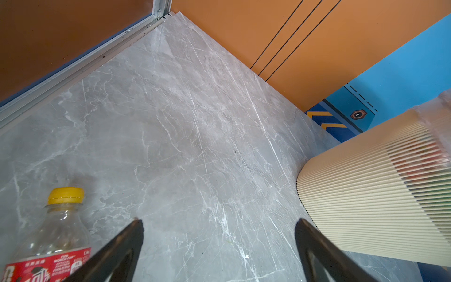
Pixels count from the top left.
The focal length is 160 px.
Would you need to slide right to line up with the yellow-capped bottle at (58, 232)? no
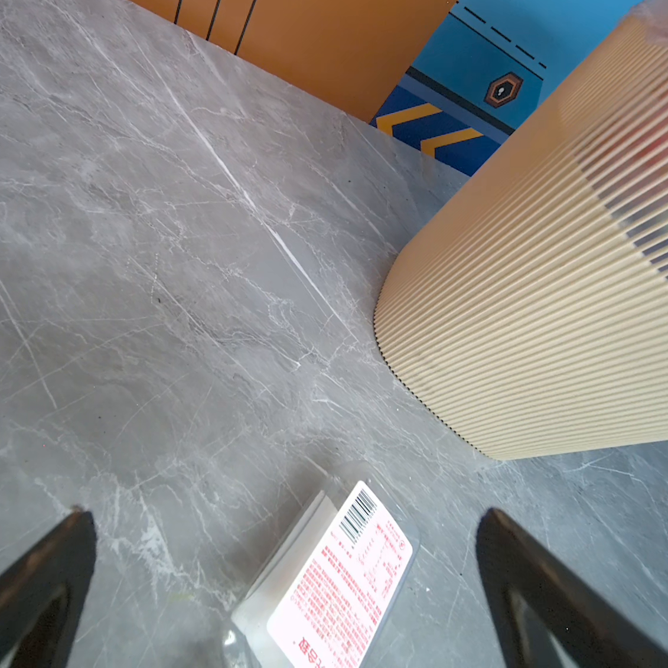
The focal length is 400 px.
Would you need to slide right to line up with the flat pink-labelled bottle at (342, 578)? yes
